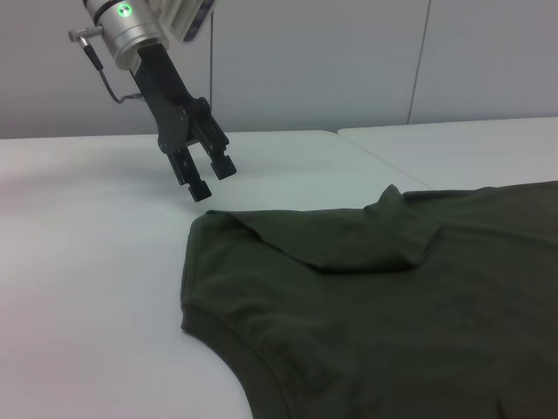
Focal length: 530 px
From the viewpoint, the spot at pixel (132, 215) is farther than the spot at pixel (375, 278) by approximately ten centimetres.
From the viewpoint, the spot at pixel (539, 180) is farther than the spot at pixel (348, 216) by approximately nineteen centimetres.
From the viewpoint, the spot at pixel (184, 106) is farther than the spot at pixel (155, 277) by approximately eight centimetres.
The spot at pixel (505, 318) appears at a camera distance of forty-four centimetres.
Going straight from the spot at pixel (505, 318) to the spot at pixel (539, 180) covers forty-one centimetres.
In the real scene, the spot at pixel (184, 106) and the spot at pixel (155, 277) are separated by eighteen centimetres, point to point.
